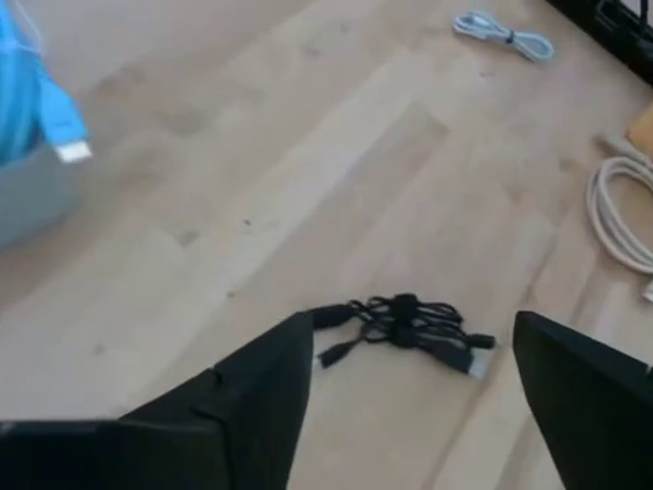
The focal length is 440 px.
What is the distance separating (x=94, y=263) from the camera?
30.8 cm

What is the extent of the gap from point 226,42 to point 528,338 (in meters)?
0.389

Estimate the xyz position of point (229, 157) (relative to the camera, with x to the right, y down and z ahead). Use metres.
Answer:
(-0.076, -0.069, 0.359)

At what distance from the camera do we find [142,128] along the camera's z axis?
0.351 metres

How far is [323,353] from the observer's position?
0.299 metres

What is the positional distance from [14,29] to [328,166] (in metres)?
0.214

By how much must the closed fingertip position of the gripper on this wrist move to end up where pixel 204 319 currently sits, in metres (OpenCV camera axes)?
(-0.103, 0.030, 0.201)

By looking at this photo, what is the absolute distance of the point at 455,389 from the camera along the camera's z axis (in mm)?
326

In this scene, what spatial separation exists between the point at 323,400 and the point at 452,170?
23.5 centimetres

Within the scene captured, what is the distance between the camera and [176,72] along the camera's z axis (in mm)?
377

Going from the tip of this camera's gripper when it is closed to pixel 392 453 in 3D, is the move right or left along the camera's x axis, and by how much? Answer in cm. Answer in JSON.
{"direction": "right", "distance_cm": 2.5}

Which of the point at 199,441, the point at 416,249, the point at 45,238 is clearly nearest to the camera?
the point at 199,441

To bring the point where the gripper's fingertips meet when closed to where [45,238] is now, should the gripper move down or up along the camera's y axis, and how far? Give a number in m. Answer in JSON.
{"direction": "up", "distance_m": 0.024}

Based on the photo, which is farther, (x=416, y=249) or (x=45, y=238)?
(x=416, y=249)

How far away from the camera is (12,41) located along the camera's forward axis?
239 mm

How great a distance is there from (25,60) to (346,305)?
0.762 feet

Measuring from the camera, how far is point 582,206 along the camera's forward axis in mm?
424

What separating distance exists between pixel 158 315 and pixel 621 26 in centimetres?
62.3

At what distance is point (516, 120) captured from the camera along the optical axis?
446 millimetres

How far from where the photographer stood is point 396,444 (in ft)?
0.994

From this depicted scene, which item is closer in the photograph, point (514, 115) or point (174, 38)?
point (174, 38)

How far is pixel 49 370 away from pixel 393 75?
368mm

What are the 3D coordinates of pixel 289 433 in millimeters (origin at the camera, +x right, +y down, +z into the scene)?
(-7, 37, 88)

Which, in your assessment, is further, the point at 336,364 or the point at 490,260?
the point at 490,260

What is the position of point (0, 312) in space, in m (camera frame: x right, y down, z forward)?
(-0.197, 0.041, 0.286)

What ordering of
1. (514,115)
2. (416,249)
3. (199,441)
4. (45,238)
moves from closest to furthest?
(199,441)
(45,238)
(416,249)
(514,115)

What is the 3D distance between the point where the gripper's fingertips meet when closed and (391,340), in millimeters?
225
